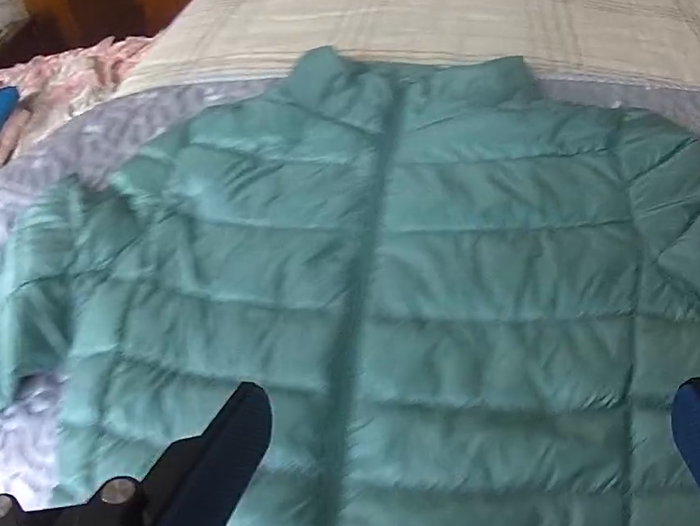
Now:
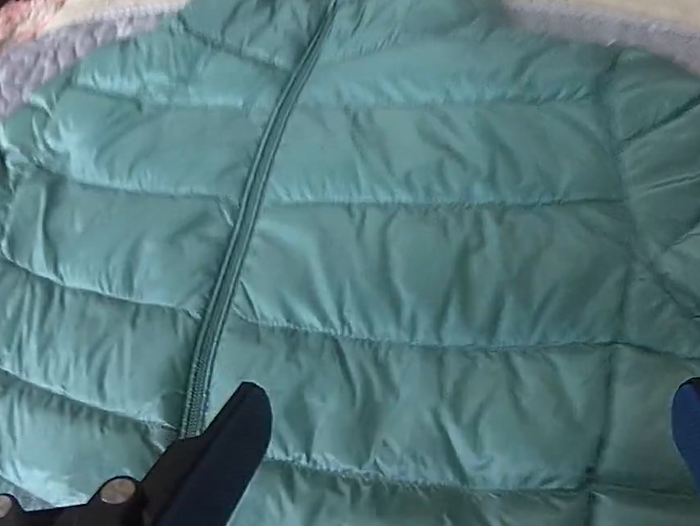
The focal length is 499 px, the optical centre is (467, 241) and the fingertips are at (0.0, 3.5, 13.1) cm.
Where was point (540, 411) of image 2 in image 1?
[589, 356]
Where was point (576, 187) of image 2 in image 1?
[600, 213]
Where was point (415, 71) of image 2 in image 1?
[480, 136]
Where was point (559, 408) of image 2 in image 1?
[600, 353]
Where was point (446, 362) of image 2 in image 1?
[525, 330]
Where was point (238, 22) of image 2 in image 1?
[332, 96]
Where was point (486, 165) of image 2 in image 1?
[537, 201]
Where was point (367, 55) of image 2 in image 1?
[440, 123]
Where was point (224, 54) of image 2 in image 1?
[325, 122]
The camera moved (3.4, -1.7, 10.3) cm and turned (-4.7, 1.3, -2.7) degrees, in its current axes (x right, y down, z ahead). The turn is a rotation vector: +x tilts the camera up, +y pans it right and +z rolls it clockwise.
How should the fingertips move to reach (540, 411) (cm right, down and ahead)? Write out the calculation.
Same point in image 1: (589, 356)
Lens distortion: small
Without the rotation = (589, 356) rotated by (4.7, -1.3, 2.7) degrees = (571, 318)
Disparity in y = 318 - 411 = -93 px
Pixels from centre = 318 - 241 = 77 px
Depth = (focal length * move down - pixels from centre * move ahead) / disparity = (499 * (-1.7) - 77 * 10.3) / (-93) = (-848.3 - 793.1) / (-93) = -1641.4 / (-93) = 17.6 cm
Right of the camera ≈ 2.7 cm
Down from the camera ≈ 6.3 cm
Offset = (right, down, depth) - fingertips = (2.7, 6.3, 17.6) - (0.0, 3.5, 13.1) = (2.7, 2.8, 4.5) cm
Between the fingers? no
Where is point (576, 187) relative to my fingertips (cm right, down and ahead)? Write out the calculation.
Same point in image 1: (600, 213)
Lens distortion: too large to triangulate
Estimated depth ≈ 22.0 cm
Right of the camera = (x - centre x) * depth / focal length = (576 - 467) * 22.0 / 499 = 4.8 cm
Down from the camera = (y - centre y) * depth / focal length = (187 - 241) * 22.0 / 499 = -2.4 cm
Offset = (right, down, depth) - fingertips = (4.8, -2.4, 22.0) - (0.0, 3.5, 13.1) = (4.8, -5.9, 8.9) cm
Between the fingers? no
